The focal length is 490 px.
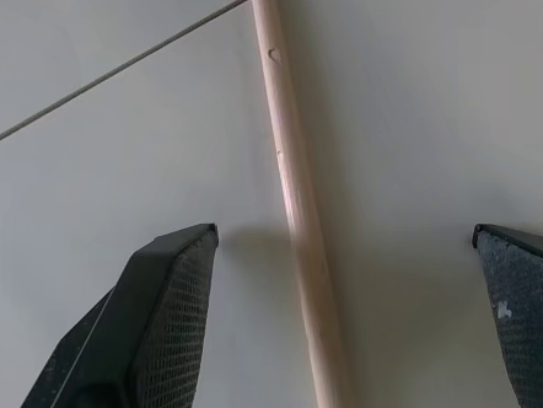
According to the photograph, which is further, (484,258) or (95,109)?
(95,109)

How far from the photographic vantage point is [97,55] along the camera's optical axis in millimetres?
130

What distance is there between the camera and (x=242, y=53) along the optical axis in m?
0.121

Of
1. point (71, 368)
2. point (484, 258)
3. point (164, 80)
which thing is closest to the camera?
point (71, 368)

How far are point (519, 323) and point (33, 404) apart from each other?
7.3 centimetres

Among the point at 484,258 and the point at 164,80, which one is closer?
the point at 484,258

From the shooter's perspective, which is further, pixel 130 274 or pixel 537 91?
pixel 537 91

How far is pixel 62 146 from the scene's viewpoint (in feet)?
0.416

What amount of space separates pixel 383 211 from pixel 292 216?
0.065 ft

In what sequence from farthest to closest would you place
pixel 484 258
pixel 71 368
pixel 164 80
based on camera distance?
pixel 164 80 > pixel 484 258 > pixel 71 368

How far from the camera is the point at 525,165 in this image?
4.03 inches

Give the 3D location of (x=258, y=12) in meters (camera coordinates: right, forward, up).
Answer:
(-0.003, 0.121, 0.047)

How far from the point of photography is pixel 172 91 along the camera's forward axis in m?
0.123

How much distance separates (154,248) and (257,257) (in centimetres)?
3.0

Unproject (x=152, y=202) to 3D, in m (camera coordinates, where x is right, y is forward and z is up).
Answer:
(-0.028, 0.117, 0.000)

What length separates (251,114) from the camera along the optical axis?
0.384 feet

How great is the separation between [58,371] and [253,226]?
0.179ft

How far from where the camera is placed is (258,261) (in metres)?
0.108

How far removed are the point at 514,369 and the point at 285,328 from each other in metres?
0.044

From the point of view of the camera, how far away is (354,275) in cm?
10.2

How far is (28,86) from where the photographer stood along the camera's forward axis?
13.3cm

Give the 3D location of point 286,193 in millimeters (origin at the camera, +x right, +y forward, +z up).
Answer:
(3, 109, 2)
